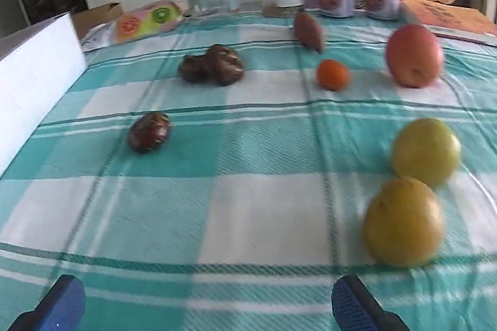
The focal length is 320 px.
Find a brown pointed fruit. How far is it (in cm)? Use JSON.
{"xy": [309, 31], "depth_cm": 36.6}
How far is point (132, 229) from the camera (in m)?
0.217
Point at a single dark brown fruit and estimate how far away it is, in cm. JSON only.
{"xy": [149, 132], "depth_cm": 25.7}
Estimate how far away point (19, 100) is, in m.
0.317
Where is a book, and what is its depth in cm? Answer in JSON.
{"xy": [451, 21], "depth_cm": 37.6}
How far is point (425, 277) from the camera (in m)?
0.148
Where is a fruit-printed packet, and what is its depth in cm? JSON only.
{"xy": [149, 21], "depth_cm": 50.5}
